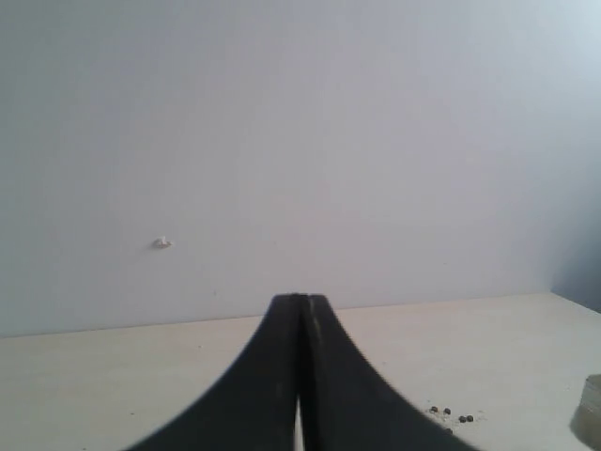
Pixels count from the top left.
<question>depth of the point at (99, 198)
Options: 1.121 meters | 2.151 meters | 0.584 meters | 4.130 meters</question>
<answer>0.584 meters</answer>
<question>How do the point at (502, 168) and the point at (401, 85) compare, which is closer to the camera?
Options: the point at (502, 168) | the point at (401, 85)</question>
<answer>the point at (401, 85)</answer>
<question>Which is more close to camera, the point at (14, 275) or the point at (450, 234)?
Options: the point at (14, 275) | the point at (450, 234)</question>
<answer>the point at (14, 275)</answer>
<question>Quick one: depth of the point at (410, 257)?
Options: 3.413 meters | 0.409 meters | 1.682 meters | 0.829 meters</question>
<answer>0.829 meters</answer>
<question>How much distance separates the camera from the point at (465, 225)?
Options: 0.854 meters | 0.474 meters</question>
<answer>0.854 meters</answer>
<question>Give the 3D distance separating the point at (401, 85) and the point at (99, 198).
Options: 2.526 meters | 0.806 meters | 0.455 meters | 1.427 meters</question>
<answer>0.455 meters</answer>
